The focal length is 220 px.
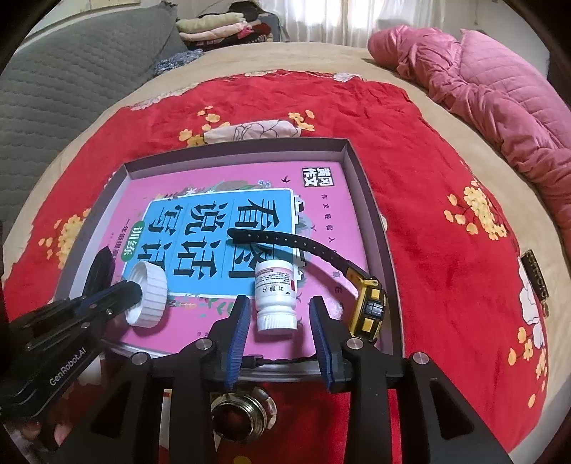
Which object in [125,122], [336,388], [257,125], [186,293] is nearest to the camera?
[336,388]

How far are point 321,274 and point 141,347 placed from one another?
15.8cm

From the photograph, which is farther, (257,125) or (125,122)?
(125,122)

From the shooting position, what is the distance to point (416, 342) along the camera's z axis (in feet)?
0.436

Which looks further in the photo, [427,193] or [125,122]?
[125,122]

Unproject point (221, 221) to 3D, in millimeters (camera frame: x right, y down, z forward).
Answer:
(-56, -22, 201)

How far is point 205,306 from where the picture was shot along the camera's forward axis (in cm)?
15.6

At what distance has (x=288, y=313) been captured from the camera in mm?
128

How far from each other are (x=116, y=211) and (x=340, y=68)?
768mm

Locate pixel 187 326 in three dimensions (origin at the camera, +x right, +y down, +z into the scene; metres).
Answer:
(-0.071, 0.062, 0.147)

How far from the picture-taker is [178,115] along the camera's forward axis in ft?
1.141

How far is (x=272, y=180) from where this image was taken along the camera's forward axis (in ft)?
0.748

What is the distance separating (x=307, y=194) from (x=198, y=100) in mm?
368

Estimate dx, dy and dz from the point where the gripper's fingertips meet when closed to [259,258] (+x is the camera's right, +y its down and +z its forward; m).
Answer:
(-0.018, -0.026, 0.048)

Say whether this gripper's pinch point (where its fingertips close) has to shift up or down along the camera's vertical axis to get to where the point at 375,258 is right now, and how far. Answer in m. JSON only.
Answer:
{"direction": "up", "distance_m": 0.026}

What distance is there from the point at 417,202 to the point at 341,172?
0.092m

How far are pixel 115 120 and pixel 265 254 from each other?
2.038ft

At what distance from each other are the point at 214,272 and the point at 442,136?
472 millimetres

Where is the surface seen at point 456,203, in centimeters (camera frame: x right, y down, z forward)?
(21.7, -5.1, 20.6)

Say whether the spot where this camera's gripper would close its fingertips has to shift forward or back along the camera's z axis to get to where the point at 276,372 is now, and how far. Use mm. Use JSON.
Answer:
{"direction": "back", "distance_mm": 22}

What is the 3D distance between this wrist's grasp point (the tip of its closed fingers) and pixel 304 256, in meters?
0.056

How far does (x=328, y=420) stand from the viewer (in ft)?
0.368

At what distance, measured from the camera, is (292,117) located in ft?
0.975

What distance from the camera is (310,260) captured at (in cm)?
17.3

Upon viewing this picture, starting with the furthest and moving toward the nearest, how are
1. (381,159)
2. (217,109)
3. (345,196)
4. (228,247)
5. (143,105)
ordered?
(143,105), (217,109), (381,159), (345,196), (228,247)

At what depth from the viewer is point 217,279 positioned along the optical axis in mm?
168

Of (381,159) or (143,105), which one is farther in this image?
(143,105)
